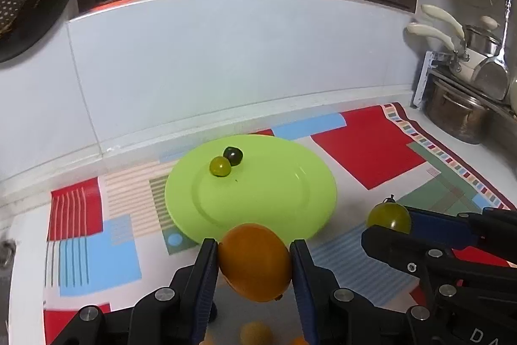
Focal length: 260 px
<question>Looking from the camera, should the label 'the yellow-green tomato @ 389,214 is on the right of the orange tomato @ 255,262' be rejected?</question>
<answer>no</answer>
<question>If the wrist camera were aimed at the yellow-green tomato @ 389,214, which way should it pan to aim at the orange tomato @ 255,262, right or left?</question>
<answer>left</answer>
